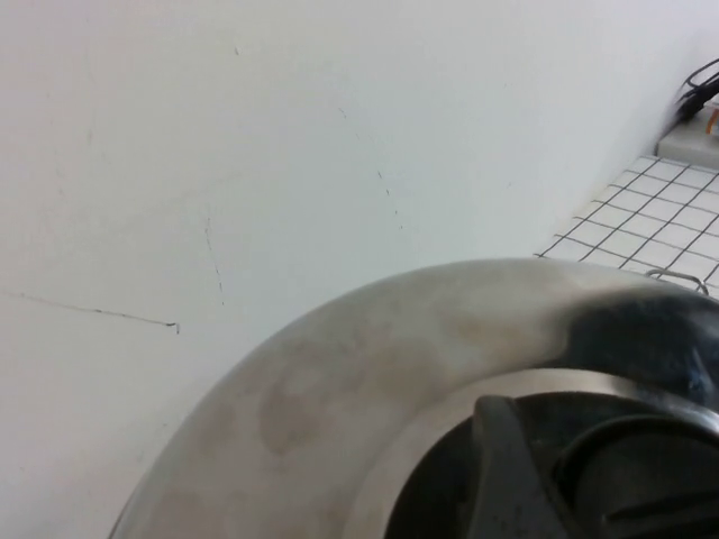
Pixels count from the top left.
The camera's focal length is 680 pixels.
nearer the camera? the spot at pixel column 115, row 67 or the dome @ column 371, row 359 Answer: The dome @ column 371, row 359
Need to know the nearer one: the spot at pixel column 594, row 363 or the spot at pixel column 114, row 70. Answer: The spot at pixel column 594, row 363
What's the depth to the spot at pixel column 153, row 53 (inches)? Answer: 13.8 inches
